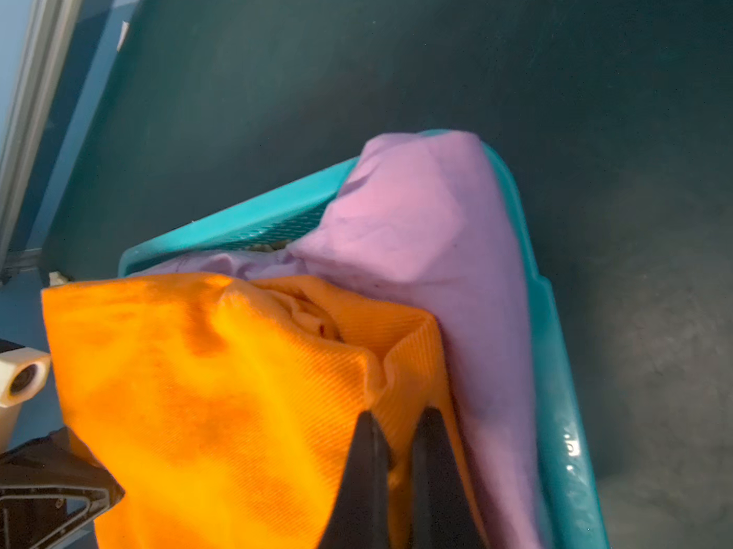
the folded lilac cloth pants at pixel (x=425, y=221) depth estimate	0.120 m
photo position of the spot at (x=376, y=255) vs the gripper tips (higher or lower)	Higher
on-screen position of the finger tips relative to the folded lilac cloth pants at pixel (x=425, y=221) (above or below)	Below
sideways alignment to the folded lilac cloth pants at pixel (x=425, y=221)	Right 0.014 m
